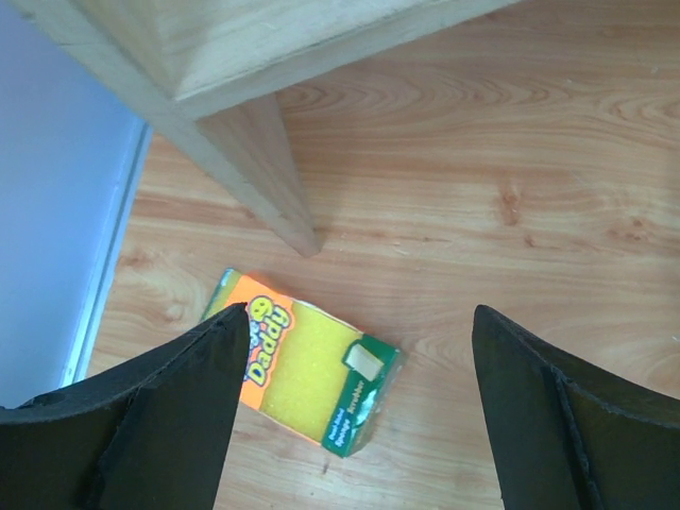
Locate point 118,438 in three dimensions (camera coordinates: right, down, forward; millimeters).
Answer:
(-33, 28, 70)

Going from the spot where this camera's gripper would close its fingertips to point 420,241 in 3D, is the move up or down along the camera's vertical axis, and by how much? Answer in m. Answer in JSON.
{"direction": "up", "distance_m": 0.029}

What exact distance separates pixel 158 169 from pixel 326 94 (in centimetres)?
16.5

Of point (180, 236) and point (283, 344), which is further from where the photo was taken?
point (180, 236)

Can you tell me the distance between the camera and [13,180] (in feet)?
1.218

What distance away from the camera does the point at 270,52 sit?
0.163 m

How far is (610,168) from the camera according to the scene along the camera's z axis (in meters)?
0.336

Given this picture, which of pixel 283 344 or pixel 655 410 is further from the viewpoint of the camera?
pixel 283 344

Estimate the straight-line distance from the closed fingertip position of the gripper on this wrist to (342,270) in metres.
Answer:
0.212

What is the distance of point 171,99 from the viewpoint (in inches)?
6.56

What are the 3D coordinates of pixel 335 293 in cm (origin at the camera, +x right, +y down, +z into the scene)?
(-0.3, 3.0, 35.7)

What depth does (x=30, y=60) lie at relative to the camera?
1.219ft

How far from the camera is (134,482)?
0.075m

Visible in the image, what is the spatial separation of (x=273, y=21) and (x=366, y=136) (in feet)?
0.738

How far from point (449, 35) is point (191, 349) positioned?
381mm

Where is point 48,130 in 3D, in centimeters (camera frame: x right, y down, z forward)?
(-24.4, -10.5, 39.6)

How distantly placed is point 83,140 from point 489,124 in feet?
1.183

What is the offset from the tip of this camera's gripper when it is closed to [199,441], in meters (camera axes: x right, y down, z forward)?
(-0.038, 0.023, -0.046)

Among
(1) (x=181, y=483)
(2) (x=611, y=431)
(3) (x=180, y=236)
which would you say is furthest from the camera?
(3) (x=180, y=236)

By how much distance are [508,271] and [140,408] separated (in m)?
0.301

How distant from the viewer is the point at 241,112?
26.3cm

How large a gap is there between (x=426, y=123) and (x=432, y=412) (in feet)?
0.746

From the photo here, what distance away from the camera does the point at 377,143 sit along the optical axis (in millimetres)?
382

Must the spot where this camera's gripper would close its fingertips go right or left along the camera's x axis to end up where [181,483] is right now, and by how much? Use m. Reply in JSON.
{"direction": "left", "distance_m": 0.039}

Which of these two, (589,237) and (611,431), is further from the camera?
(589,237)

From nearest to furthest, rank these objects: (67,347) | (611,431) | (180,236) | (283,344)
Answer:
(611,431), (283,344), (180,236), (67,347)

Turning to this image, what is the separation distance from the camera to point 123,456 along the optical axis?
0.235 ft
